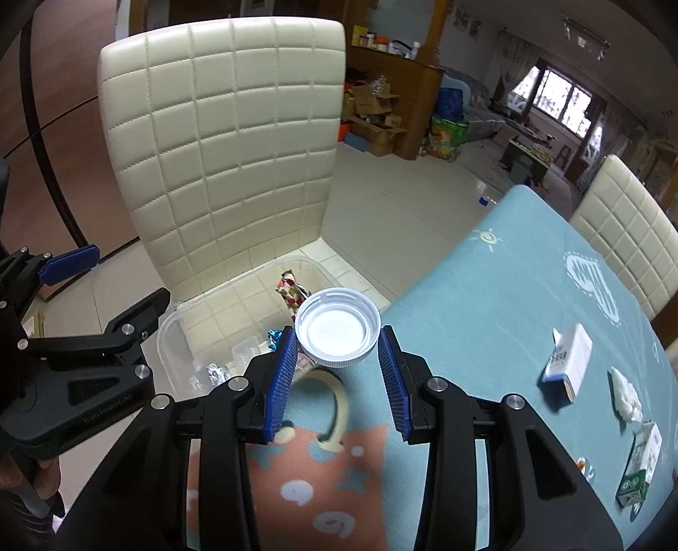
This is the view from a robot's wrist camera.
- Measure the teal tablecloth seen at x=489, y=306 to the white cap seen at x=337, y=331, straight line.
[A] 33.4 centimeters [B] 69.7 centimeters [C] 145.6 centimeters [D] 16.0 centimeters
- D
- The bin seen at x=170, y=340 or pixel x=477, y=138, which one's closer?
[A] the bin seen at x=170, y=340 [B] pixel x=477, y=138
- A
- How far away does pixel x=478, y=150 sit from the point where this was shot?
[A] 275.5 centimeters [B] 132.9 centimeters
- A
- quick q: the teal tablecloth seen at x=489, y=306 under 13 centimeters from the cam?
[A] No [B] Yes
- A
